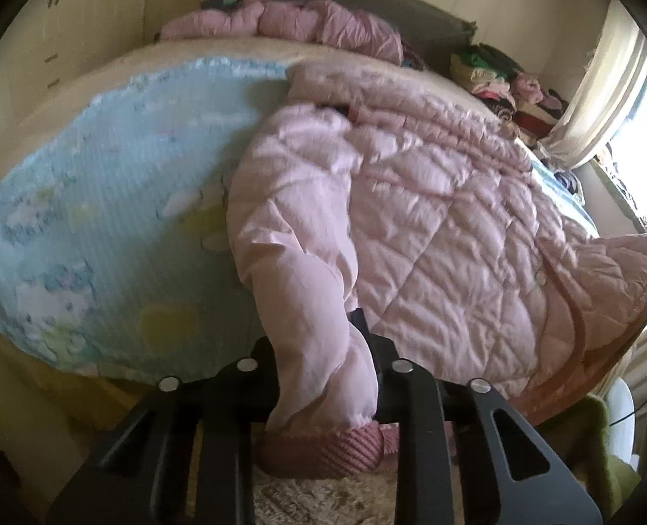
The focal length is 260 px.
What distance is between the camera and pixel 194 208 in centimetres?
17.3

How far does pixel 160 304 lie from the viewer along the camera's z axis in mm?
130

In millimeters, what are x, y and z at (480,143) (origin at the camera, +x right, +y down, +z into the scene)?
(240, -179, 313)

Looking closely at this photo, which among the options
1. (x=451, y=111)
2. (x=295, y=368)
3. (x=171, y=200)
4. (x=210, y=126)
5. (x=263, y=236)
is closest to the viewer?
(x=295, y=368)

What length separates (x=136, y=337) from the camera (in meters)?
0.116

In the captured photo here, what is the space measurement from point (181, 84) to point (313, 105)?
0.969 ft

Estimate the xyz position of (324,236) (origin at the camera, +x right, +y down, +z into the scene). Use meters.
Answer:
(0.000, -0.013, 0.129)

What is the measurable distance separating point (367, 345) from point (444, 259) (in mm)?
104

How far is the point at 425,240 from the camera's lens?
16.4 centimetres

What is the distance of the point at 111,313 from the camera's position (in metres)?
0.118

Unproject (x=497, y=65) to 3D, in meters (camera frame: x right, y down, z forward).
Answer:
(1.224, -1.367, 1.096)

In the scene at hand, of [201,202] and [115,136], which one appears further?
[115,136]

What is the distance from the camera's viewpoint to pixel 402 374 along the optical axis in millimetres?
73

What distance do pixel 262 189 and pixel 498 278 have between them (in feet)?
0.589

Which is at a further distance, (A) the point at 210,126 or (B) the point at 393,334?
(A) the point at 210,126

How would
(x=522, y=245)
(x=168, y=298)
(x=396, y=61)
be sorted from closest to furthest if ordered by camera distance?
(x=168, y=298) → (x=522, y=245) → (x=396, y=61)

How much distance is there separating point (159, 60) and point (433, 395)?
987mm

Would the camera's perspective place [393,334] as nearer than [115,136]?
Yes

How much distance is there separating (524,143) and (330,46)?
1502 mm

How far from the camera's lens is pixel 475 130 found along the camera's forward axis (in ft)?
0.995

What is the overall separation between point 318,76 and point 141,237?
30.9cm

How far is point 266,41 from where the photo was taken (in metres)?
0.866

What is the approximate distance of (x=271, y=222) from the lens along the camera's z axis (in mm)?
123
